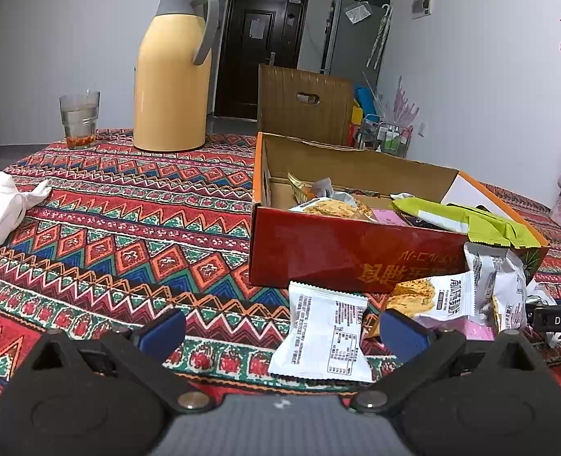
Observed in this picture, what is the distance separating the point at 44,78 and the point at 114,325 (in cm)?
331.5

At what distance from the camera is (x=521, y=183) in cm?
87.1

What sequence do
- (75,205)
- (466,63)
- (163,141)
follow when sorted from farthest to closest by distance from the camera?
(466,63)
(163,141)
(75,205)

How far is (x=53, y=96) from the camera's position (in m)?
2.183

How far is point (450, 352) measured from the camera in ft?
0.247

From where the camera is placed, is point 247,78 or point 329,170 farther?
point 247,78

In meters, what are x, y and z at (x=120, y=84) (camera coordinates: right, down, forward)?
(-1.413, -1.274, 2.220)

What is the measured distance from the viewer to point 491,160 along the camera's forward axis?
1062 millimetres

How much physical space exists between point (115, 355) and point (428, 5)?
2.413 m

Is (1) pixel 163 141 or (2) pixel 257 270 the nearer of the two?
(2) pixel 257 270

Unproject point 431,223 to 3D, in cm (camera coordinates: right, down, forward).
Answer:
(15.1, -0.5, 28.0)

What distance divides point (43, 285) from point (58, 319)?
0.145ft

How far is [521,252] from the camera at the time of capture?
0.229 metres

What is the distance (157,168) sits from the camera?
418 millimetres

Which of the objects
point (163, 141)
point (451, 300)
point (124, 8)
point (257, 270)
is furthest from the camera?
point (124, 8)

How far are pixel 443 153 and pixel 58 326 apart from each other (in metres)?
1.740

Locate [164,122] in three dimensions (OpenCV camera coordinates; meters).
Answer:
(-0.192, -0.176, 0.460)

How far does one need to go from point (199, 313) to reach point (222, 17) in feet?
15.262

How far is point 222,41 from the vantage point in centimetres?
388.3

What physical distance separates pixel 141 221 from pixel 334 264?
19.7 cm

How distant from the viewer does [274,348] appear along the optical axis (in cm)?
18.4

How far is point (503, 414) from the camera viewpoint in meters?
0.041

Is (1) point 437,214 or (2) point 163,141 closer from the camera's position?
(1) point 437,214
